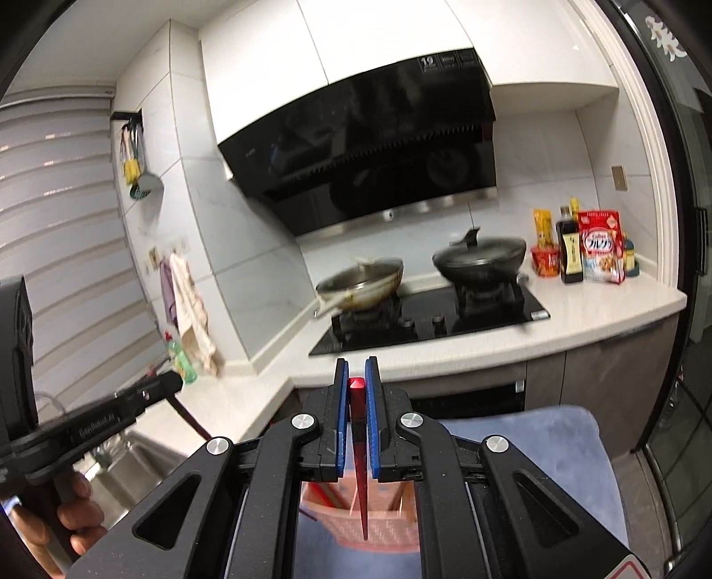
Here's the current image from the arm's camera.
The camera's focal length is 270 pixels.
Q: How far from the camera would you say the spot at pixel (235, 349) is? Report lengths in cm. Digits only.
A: 84.6
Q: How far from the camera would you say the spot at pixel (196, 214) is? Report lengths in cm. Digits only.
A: 71.4
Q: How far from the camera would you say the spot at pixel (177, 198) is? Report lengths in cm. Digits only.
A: 70.6
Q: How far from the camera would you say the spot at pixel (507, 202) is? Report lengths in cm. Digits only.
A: 98.1
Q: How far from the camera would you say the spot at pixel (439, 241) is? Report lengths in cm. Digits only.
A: 112.2
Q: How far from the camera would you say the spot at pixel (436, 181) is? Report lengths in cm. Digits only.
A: 93.4
